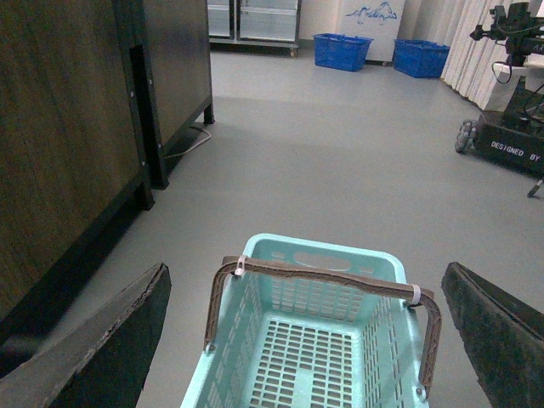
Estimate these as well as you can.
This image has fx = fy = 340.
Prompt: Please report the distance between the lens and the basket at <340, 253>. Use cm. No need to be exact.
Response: 62

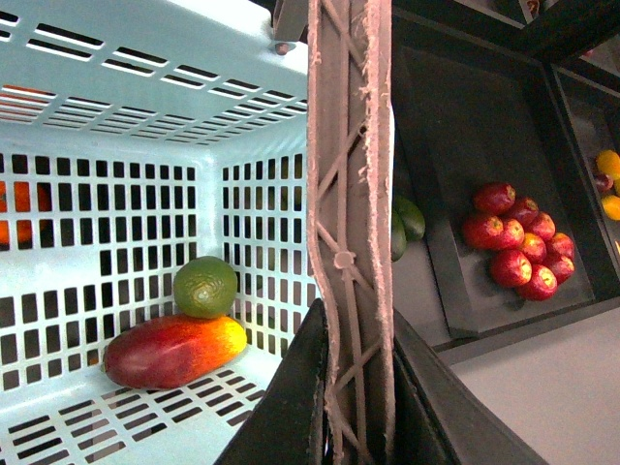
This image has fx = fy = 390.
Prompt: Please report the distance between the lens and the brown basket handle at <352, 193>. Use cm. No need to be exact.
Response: 8

